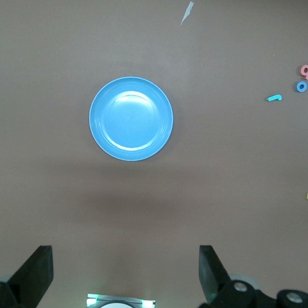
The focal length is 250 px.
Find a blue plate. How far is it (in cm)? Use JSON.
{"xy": [131, 118], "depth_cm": 60.1}
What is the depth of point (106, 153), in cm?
62.6
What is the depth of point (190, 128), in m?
0.618
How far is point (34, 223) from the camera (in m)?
0.658
